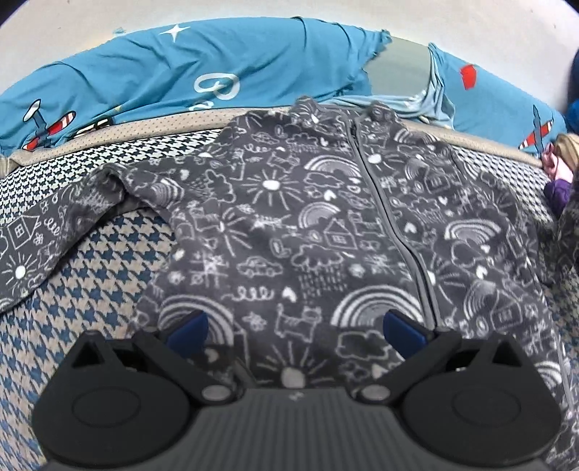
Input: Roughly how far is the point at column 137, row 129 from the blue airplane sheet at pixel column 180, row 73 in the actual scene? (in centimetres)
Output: 11.2 centimetres
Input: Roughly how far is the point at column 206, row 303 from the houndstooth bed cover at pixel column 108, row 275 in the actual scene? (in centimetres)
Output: 11.6 centimetres
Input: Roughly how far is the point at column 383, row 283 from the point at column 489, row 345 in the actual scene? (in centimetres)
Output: 12.9 centimetres
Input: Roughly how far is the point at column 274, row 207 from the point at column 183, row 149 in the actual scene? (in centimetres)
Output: 18.0 centimetres
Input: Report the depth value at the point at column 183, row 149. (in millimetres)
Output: 326 millimetres
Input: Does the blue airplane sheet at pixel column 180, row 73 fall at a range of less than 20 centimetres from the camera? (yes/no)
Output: No
